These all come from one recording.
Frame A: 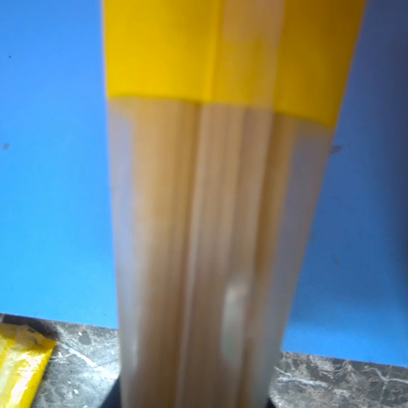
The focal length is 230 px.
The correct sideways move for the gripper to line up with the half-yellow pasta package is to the left.
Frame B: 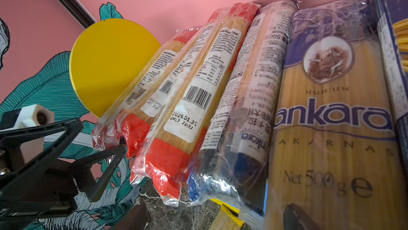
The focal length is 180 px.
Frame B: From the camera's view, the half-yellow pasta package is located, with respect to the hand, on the right.
